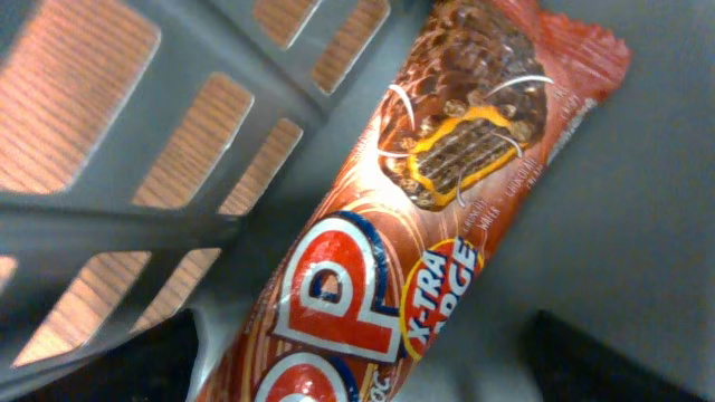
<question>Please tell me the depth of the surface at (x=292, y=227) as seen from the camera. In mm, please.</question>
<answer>98 millimetres</answer>
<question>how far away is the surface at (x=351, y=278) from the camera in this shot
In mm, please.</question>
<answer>86 millimetres</answer>
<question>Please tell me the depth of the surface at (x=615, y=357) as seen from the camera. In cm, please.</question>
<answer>6.8 centimetres</answer>
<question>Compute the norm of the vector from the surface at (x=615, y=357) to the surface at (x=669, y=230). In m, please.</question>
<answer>0.044 metres</answer>
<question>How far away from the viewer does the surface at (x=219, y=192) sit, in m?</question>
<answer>0.076 metres</answer>
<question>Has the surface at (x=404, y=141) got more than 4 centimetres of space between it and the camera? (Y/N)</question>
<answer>Y</answer>
